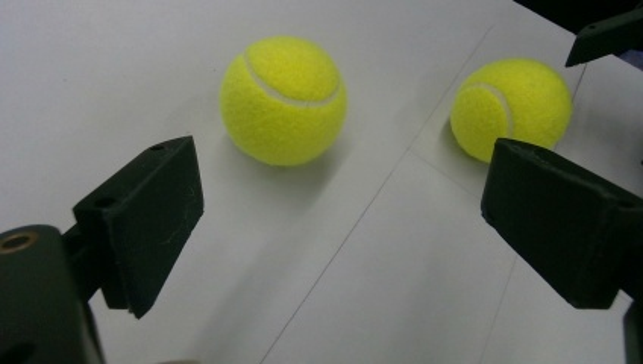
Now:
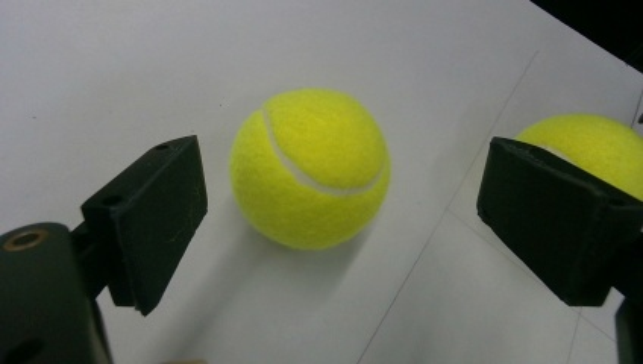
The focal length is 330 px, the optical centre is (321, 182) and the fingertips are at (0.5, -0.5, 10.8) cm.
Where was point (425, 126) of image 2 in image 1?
[389, 85]
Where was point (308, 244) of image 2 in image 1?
[282, 156]
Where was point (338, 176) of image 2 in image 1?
[299, 90]
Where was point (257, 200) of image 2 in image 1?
[239, 116]
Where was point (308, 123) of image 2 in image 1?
[275, 54]
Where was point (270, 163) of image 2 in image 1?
[247, 84]
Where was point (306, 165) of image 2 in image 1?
[274, 82]
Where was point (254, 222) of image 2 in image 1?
[238, 138]
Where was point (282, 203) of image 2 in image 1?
[258, 114]
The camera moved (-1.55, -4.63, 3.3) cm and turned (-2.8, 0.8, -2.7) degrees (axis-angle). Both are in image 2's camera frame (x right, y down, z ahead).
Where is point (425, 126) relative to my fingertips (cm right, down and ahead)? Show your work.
Match in image 1: (389, 85)
Lens distortion: small
Without the rotation = (389, 85) rotated by (2.8, -0.8, 2.7) degrees = (390, 71)
Shift in y = 71 - 126 = -55 px
Pixels from centre = 71 - 182 = -111 px
Depth = (focal length * move down - pixels from centre * move ahead) / shift = (330 * (-4.63) - (-111) * 3.3) / (-55) = (-1527.9 - (-366.3)) / (-55) = -1161.6 / (-55) = 21.1 cm
Right of the camera = (x - centre x) * depth / focal length = (425 - 321) * 21.1 / 330 = 6.6 cm
Down from the camera = (y - centre y) * depth / focal length = (126 - 182) * 21.1 / 330 = -3.6 cm
From the fingertips = (right, down, depth) - fingertips = (6.6, -3.6, 21.1) - (0.5, -0.5, 10.8) = (6.1, -3.1, 10.3) cm
If I closed now, would that point be between the fingertips? no
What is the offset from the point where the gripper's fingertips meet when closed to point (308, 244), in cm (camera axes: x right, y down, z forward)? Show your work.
Match in image 1: (282, 156)
Lens distortion: small
Without the rotation = (282, 156) rotated by (2.8, -0.8, 2.7) degrees = (279, 138)
Shift in y = 138 - 244 = -106 px
Pixels from centre = 138 - 182 = -44 px
Depth = (focal length * move down - pixels from centre * move ahead) / shift = (330 * (-4.63) - (-44) * 3.3) / (-106) = (-1527.9 - (-145.2)) / (-106) = -1382.7 / (-106) = 13.0 cm
Right of the camera = (x - centre x) * depth / focal length = (308 - 321) * 13.0 / 330 = -0.5 cm
Down from the camera = (y - centre y) * depth / focal length = (244 - 182) * 13.0 / 330 = 2.4 cm
From the fingertips = (right, down, depth) - fingertips = (-0.5, 2.4, 13.0) - (0.5, -0.5, 10.8) = (-1.0, 2.9, 2.2) cm
If I closed now, would that point be between the fingertips? no
